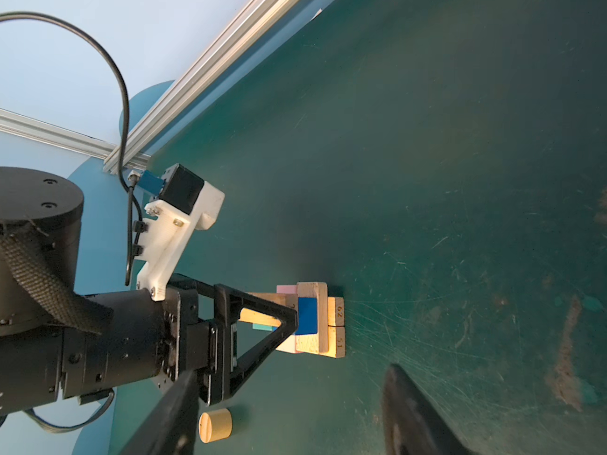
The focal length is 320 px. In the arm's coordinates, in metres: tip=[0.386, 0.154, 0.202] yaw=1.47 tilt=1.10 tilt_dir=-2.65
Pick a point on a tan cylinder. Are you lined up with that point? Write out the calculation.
Tan cylinder: pixel (214, 424)
Going straight down, the gripper lands at: (481, 354)
Error right in the image ~ -0.297 m
Error up in the image ~ -0.081 m
Image right, in the arm's axes = (cos(yaw), sin(yaw)) = (cos(1.47), sin(1.47)) = (0.101, 0.995)
Image up, in the arm's axes = (-sin(yaw), cos(yaw)) = (-0.995, 0.101)
Move = error right * image right + error up * image up = -0.297 * (0.101, 0.995) + (-0.081) * (-0.995, 0.101) = (0.051, -0.304) m
Target = tip + move = (0.386, 0.154) + (0.051, -0.304) = (0.437, -0.150) m
Length of the move = sqrt(0.051**2 + (-0.304)**2) = 0.308 m
Lined up (within 0.02 m)? 0.308 >= 0.02, so no
